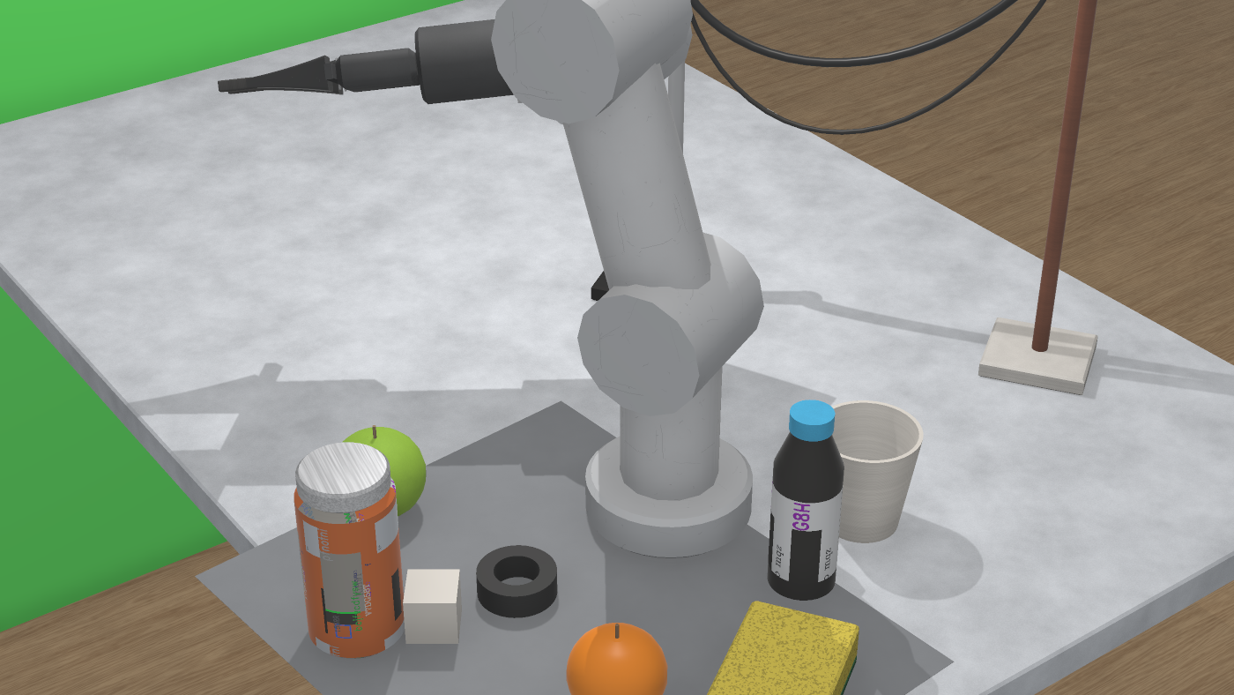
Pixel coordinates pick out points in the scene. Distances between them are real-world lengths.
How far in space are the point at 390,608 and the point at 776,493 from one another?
26.9cm

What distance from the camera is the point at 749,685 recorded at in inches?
48.30

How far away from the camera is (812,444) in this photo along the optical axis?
128.6 centimetres

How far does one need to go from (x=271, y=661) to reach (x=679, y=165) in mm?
1133

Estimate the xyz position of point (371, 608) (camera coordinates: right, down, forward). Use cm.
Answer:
(-16.0, 17.0, 126.8)

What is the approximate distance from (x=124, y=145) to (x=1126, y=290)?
1591mm

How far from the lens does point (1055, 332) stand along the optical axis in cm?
161.2

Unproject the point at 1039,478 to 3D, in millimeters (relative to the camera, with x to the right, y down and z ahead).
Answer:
(319, 99, 1465)

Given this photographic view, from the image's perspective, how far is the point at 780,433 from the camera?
1.515 meters

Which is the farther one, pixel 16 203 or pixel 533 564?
pixel 16 203

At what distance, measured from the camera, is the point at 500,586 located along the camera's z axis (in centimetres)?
132.7

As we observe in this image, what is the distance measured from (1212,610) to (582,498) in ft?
3.714

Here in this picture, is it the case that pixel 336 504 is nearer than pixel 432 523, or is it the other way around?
pixel 336 504

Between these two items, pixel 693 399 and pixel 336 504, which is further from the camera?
pixel 693 399

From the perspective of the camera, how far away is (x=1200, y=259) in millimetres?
2985

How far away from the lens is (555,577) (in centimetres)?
133.7

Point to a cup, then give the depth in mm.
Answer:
[874,481], 1358 mm

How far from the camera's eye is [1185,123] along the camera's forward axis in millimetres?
3387
